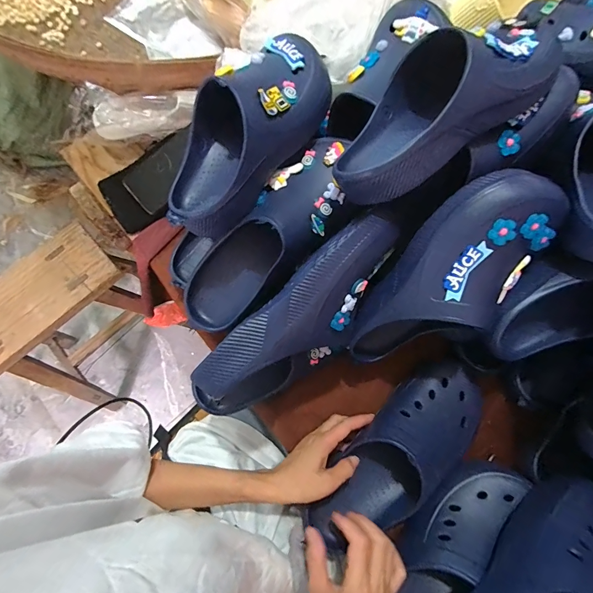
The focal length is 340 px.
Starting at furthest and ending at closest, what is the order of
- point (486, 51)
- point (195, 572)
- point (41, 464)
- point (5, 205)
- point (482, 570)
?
point (5, 205) > point (482, 570) > point (486, 51) > point (41, 464) > point (195, 572)

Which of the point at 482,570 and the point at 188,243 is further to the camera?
the point at 188,243

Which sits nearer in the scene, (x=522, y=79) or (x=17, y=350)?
(x=522, y=79)

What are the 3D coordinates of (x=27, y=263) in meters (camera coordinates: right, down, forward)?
(-0.575, -0.072, 0.738)

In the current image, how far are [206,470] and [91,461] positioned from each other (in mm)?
131

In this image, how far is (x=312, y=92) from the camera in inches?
15.25

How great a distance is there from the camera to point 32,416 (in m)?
1.191

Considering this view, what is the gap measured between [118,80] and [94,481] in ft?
1.960

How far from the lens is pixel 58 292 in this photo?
0.713 m

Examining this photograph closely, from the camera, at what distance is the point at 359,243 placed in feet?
1.116

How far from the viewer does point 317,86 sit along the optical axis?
0.393m

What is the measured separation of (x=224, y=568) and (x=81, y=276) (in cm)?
65.0

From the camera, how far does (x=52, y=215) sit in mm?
1415

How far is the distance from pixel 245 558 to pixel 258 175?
0.377 metres

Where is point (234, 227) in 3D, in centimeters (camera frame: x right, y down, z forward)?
(-7.3, -8.1, 40.6)

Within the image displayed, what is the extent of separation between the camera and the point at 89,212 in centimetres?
63.5

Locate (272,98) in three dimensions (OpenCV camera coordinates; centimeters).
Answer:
(-2.5, -20.9, 36.3)

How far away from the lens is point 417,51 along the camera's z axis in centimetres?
35.1

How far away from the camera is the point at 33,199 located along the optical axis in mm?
1435

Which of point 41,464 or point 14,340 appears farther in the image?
point 14,340

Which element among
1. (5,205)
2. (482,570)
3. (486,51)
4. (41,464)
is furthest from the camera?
(5,205)

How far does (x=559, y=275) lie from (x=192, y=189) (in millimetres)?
422

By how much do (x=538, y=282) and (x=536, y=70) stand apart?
0.690ft
